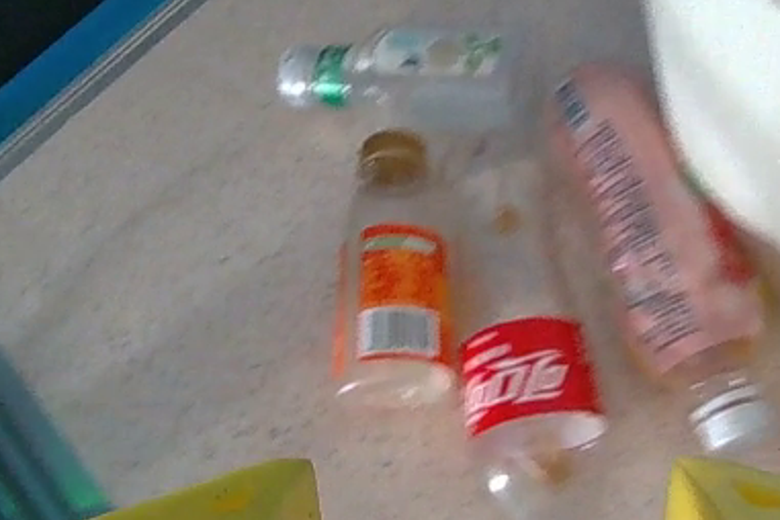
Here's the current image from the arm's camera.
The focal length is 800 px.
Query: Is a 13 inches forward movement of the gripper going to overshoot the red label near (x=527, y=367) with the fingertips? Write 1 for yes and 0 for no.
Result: 1
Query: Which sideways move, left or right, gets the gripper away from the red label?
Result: Left
